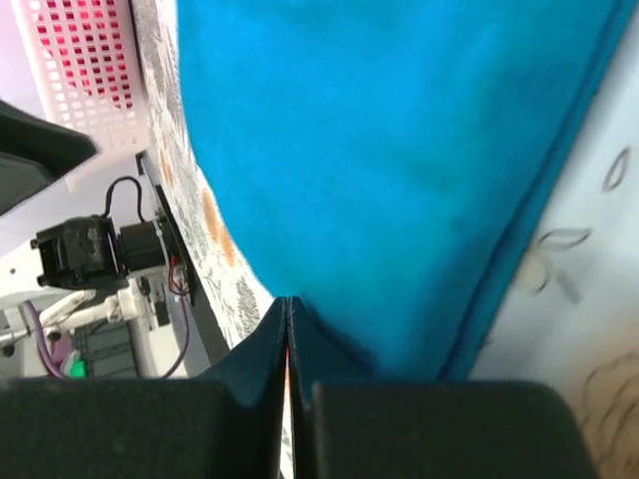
Prompt: In this image, how far are the gripper's fingertips from the teal cloth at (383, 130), in centimetres?
Response: About 7.8 centimetres.

